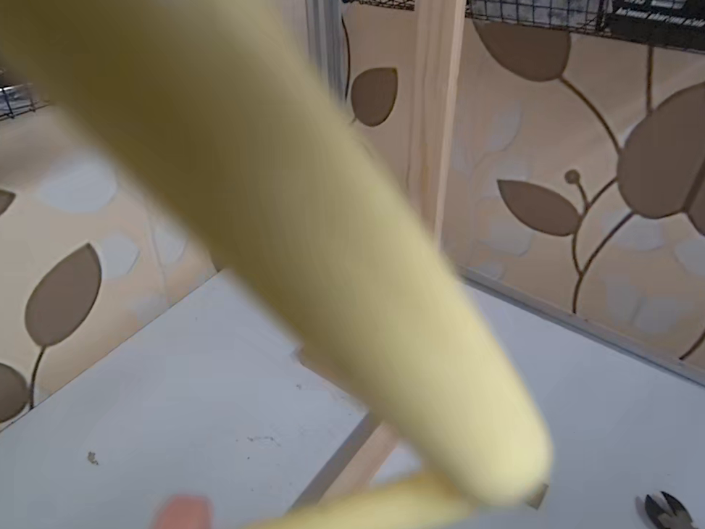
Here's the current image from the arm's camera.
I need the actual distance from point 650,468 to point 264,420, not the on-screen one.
~366 mm
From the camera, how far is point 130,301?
~588 mm
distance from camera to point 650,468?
~448 mm
